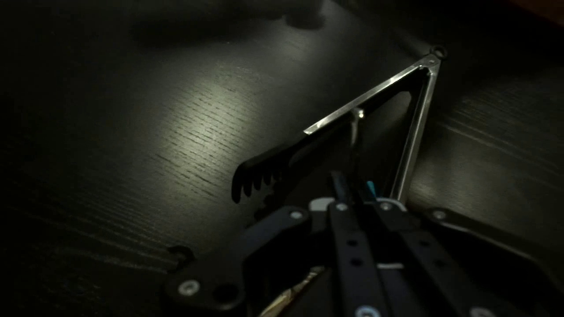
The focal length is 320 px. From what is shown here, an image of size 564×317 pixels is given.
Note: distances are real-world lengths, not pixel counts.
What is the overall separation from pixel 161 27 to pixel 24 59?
0.412 ft

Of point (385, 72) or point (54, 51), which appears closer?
point (54, 51)

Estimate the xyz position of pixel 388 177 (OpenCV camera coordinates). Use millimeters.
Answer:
(93, 16, 289)

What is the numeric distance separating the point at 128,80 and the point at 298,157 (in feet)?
0.559

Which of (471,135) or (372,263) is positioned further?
(471,135)

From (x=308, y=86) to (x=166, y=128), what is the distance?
14.6 cm

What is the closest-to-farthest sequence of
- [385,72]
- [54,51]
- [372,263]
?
1. [372,263]
2. [54,51]
3. [385,72]

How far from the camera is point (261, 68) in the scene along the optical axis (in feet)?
1.094

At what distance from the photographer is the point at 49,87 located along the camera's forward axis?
279 millimetres

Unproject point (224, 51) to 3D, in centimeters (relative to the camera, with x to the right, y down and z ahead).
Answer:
(-6.3, -11.3, 33.7)

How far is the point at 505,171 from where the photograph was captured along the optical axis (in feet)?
1.046

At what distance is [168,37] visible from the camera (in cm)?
33.4

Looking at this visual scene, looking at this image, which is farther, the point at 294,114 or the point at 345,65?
the point at 345,65

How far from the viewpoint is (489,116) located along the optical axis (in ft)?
1.165

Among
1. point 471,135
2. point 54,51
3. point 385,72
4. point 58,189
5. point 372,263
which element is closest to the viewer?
point 372,263

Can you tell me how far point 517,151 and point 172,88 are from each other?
0.351 m

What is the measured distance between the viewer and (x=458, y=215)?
4.74 inches

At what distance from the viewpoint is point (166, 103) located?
0.952ft

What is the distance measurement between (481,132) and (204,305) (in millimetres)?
351

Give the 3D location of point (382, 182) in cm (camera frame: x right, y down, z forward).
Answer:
(8.7, 2.0, 28.6)

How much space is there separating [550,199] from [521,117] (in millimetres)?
101

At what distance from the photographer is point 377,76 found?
0.357 meters

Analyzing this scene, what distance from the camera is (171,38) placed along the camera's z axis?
33.4 cm
